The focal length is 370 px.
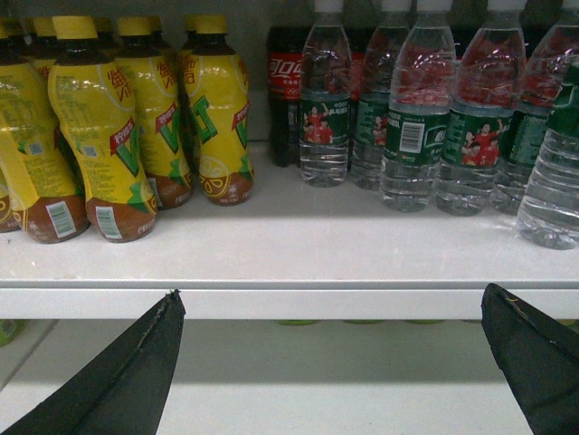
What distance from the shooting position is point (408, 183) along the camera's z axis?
411 millimetres

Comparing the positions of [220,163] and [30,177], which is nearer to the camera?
[30,177]

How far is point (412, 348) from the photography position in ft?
1.857

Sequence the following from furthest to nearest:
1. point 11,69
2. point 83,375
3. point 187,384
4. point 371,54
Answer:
1. point 187,384
2. point 371,54
3. point 11,69
4. point 83,375

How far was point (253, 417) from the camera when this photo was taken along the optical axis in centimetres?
47.4

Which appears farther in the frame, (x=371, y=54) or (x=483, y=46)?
(x=371, y=54)

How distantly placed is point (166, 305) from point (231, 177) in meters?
0.344

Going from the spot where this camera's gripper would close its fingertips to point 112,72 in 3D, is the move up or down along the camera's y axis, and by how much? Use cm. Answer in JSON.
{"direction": "up", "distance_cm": 15.3}

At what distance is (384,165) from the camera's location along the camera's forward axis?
0.424 meters

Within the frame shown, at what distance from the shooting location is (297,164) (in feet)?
1.816

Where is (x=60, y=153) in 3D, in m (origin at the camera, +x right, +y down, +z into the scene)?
(-0.228, -0.069, 0.347)

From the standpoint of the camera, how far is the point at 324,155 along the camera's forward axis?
1.532 feet

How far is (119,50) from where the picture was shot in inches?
14.18

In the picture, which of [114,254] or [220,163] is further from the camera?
[220,163]

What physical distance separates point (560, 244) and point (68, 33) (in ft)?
1.589

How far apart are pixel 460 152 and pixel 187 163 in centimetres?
32.3

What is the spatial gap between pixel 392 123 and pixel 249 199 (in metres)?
0.194

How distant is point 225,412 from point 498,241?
1.303ft

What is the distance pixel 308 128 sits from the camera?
17.97 inches

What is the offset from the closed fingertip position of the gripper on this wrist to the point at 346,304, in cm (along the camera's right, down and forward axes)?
(3.5, 4.9, 22.4)

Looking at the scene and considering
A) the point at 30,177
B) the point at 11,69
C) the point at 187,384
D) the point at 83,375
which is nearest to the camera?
the point at 83,375

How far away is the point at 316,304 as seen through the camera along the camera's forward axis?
324mm

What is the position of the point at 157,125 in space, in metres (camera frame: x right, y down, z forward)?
(-0.149, -0.107, 0.386)

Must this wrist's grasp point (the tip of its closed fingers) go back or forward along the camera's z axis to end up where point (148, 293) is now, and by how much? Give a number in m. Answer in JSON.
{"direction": "forward", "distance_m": 0.220}

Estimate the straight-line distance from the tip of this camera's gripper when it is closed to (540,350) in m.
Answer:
0.050

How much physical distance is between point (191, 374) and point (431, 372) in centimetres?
35.3

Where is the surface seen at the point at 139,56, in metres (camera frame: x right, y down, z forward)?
(-0.155, -0.167, 0.356)
